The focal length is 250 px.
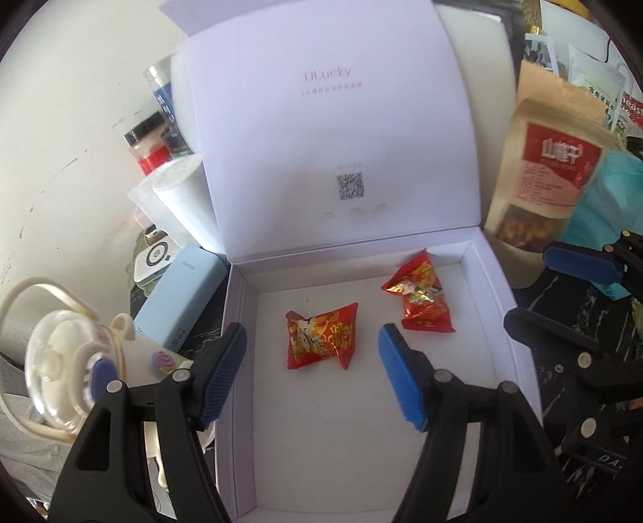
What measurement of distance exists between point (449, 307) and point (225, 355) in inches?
7.47

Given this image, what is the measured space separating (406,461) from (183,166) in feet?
1.015

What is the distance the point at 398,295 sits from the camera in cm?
19.4

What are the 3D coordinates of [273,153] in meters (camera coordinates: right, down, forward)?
(-0.029, -0.076, 0.167)

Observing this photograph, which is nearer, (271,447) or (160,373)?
(160,373)

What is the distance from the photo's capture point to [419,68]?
13.4 cm

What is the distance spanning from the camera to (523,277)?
175 mm

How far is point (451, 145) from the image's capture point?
15.4 centimetres

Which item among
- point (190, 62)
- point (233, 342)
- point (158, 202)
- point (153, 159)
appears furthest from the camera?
point (153, 159)

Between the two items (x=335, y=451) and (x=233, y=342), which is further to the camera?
(x=335, y=451)

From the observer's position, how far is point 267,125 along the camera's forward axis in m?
0.160

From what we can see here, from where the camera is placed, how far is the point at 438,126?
0.150m

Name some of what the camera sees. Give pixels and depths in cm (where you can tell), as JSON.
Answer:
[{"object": "white cup", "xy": [185, 201], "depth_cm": 19.1}, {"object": "clear-lidded bottle", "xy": [68, 362]}, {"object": "light blue power bank", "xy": [181, 302], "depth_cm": 22.8}, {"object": "white gift box", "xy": [499, 295], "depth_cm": 15.2}]

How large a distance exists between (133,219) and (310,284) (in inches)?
13.19

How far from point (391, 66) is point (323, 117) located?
6.9 centimetres

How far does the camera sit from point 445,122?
5.82 inches

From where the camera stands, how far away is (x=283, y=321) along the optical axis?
0.221 m

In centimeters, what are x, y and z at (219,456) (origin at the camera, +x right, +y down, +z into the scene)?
(-6.2, 13.0, 11.5)
